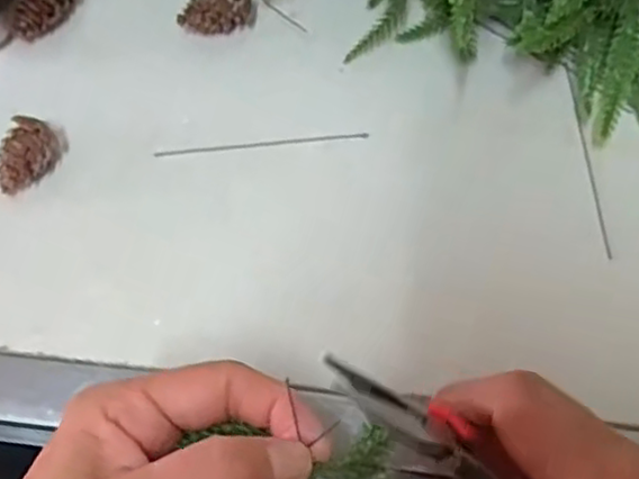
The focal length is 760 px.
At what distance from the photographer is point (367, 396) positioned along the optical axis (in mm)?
220

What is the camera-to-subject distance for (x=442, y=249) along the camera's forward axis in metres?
0.35

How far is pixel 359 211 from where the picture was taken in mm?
351

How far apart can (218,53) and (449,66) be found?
4.43 inches

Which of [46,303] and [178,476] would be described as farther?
[46,303]

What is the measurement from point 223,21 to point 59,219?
0.401ft

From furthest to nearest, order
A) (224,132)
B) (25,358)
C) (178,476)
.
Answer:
1. (224,132)
2. (25,358)
3. (178,476)

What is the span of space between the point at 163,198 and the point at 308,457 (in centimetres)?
17.0

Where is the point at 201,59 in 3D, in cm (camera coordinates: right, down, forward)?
(-5.8, -8.8, 37.7)

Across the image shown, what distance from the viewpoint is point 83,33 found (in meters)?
0.38

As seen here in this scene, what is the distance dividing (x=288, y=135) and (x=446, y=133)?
75 mm

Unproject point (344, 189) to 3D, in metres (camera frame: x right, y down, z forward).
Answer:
(0.012, -0.023, 0.355)

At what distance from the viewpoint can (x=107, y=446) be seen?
0.735 ft

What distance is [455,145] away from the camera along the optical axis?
362 millimetres

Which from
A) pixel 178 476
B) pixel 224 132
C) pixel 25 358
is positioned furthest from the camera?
pixel 224 132

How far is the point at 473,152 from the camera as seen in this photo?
1.185 ft

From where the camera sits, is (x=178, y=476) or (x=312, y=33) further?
(x=312, y=33)

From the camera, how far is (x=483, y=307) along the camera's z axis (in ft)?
1.11

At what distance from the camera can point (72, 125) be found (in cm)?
36.6

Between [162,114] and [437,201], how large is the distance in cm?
13.7

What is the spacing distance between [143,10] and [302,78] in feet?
0.29

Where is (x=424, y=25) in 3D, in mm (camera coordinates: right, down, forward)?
(51, -105, 380)
